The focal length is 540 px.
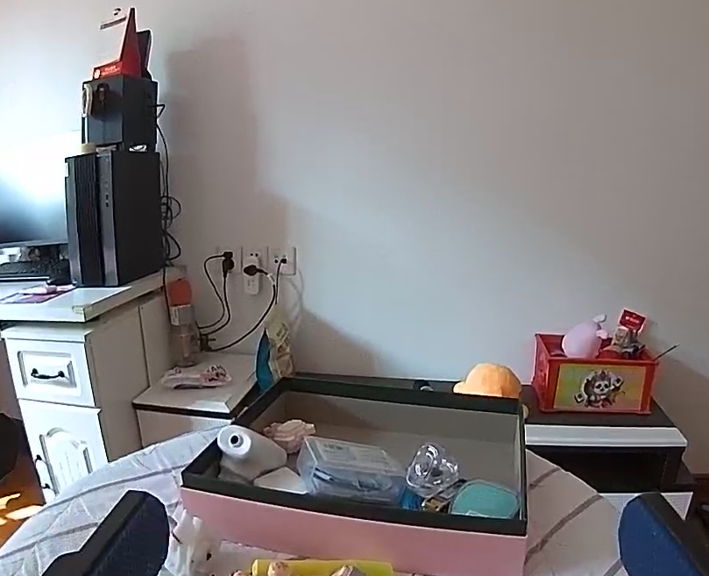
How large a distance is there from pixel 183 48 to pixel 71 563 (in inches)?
70.78

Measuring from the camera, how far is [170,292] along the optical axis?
157.7 centimetres

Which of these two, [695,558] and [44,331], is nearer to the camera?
[695,558]

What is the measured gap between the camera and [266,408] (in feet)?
1.928

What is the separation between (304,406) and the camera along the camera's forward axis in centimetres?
62.9

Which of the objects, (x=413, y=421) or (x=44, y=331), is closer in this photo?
(x=413, y=421)

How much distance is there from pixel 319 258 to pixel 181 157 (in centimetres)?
55.8

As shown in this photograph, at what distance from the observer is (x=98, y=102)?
4.408 ft

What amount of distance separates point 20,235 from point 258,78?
95.6 cm

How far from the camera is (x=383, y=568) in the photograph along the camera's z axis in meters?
0.362

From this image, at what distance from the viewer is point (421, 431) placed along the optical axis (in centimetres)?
59.7

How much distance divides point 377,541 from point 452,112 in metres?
1.353

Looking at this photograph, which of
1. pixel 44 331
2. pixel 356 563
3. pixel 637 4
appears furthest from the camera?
pixel 637 4

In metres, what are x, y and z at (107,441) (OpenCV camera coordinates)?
(-0.644, 0.379, 1.253)

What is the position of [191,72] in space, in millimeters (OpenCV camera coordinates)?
(-526, -699, 1590)

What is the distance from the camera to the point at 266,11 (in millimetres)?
1529

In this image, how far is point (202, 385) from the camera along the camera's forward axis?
1.444 m

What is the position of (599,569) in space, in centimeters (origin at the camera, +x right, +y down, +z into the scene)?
(19.2, 21.9, 35.3)

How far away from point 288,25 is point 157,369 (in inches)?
43.60

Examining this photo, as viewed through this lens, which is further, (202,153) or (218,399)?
(202,153)

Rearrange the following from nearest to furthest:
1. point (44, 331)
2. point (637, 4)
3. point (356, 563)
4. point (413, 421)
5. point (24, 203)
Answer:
point (356, 563) < point (413, 421) < point (44, 331) < point (637, 4) < point (24, 203)

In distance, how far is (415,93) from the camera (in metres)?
1.507

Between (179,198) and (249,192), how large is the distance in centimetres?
24.2
